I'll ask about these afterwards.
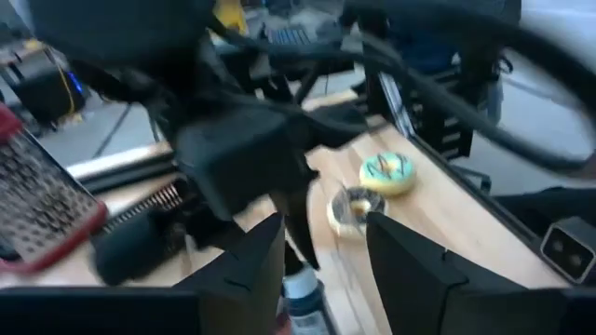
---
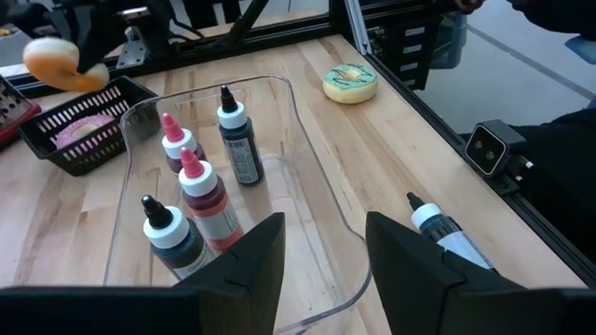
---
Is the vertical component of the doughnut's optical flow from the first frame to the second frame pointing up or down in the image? Up
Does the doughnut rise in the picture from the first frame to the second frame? Yes
